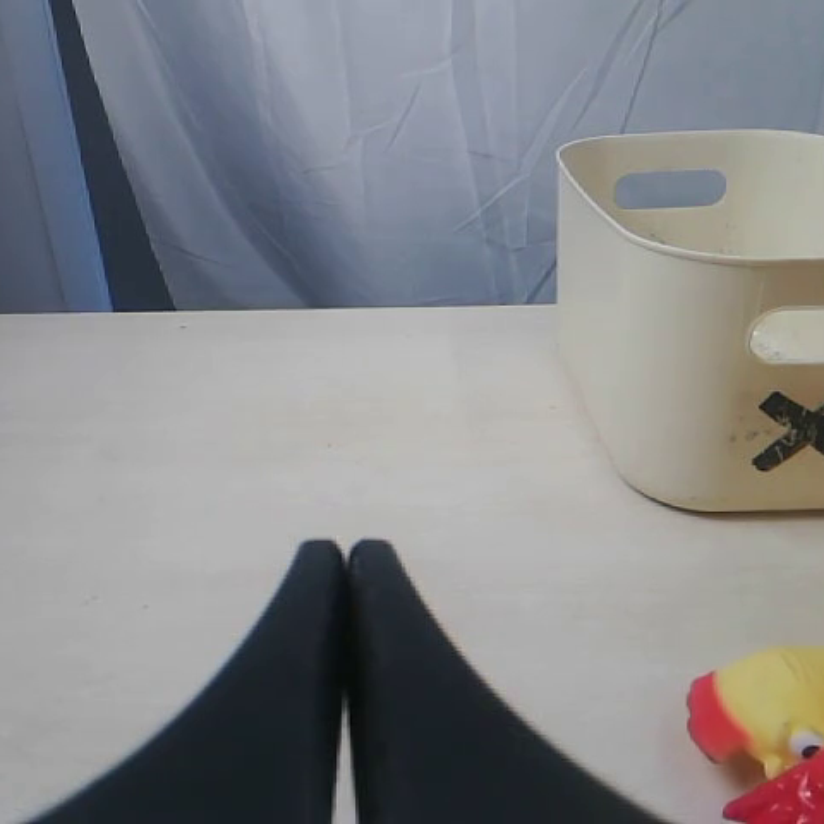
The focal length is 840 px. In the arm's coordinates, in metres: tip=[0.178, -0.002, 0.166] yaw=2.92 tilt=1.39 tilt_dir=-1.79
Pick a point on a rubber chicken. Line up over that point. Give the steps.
Rubber chicken: pixel (800, 708)
Spot straight below the gripper: below the image
Gap right in the image ≈ 0.151 m
Gap up in the image ≈ 0.104 m
Image right, in the arm's axes = (cos(yaw), sin(yaw)) = (cos(2.92), sin(2.92)) = (-0.976, 0.220)
Image up, in the arm's axes = (-sin(yaw), cos(yaw)) = (-0.220, -0.976)
Move = gap right × image right + gap up × image up = 0.151 × (-0.976, 0.220) + 0.104 × (-0.220, -0.976) = (-0.170, -0.068) m
Target = tip + move = (0.178, -0.002) + (-0.170, -0.068) = (0.008, -0.070) m
Distance to move = √((-0.170)² + (-0.068)²) = 0.183 m
Lined up to begin with (within 0.02 m)? 0.183 ≥ 0.02, so no
